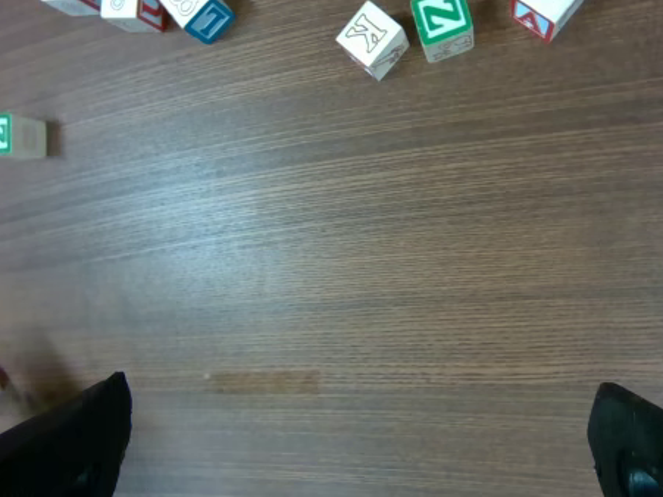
- How wide does the cream cube seen at 372,36 measure (cm)? Return JSON.
- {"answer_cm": 3.7}
- Tell me the distance between the cream cube seen at 372,36 and the green cube seen at 441,6. Measure in cm. Return JSON.
- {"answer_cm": 4.2}
- What distance separates the cream cube seen at 372,36 from the camera (cm)? Return JSON.
- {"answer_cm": 28.0}
